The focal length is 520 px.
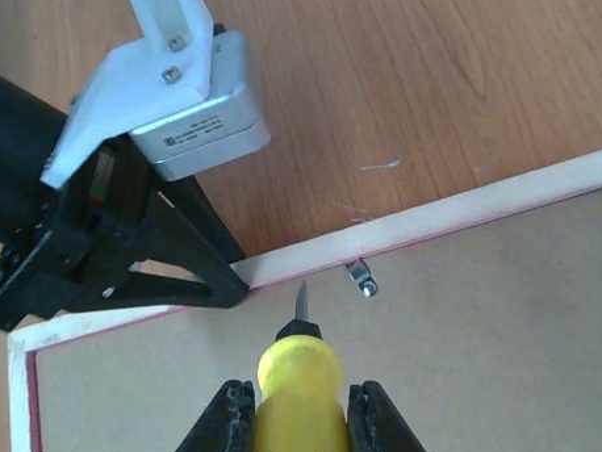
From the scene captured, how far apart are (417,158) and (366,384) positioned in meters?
0.18

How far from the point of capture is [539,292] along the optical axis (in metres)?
0.22

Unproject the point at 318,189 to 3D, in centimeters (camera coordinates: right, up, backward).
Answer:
(0.9, 1.9, -26.8)

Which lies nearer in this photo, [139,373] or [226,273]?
[226,273]

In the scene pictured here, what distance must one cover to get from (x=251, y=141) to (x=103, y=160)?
2.28 inches

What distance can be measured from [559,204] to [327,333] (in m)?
0.12

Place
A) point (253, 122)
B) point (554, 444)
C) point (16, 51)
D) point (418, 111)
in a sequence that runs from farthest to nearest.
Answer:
1. point (16, 51)
2. point (418, 111)
3. point (554, 444)
4. point (253, 122)

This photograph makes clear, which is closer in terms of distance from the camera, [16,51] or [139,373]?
[139,373]

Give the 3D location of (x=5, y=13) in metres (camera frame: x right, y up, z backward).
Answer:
(-0.225, 0.162, -0.385)

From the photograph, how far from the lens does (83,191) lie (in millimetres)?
171

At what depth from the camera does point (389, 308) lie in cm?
24.1

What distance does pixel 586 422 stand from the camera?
0.670 feet

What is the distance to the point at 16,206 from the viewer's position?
17.8cm

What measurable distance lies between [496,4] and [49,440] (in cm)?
33.3

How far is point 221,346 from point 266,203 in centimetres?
7.8

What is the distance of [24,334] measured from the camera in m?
0.29

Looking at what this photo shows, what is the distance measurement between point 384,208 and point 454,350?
0.242ft

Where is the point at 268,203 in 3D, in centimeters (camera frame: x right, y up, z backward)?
(-1.7, 1.2, -27.6)

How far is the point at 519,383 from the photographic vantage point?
0.706ft

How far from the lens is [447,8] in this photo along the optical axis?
0.27 meters

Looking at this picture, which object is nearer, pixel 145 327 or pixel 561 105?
pixel 561 105

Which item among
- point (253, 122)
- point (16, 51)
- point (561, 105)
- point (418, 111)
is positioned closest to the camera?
point (253, 122)

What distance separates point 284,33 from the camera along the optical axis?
0.981 ft
